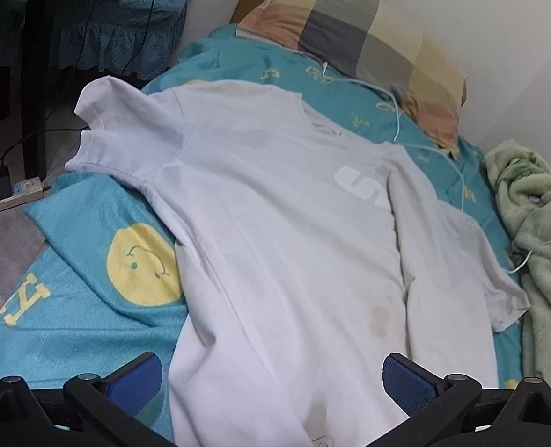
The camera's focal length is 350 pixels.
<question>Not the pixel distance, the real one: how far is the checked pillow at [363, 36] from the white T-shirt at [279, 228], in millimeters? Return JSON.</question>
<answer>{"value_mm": 796}</answer>
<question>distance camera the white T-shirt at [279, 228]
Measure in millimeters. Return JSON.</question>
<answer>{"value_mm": 341}</answer>
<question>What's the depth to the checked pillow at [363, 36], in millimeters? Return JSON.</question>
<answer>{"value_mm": 869}</answer>
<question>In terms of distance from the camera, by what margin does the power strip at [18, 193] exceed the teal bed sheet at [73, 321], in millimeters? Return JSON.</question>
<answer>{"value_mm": 453}</answer>
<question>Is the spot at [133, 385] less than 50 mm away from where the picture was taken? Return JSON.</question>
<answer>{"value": false}</answer>
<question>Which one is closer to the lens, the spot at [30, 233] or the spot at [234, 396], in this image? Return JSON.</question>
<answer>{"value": "spot at [234, 396]"}</answer>
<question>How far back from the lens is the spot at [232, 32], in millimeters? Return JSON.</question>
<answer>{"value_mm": 796}</answer>
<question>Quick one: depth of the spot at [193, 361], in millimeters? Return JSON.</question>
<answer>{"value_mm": 208}</answer>
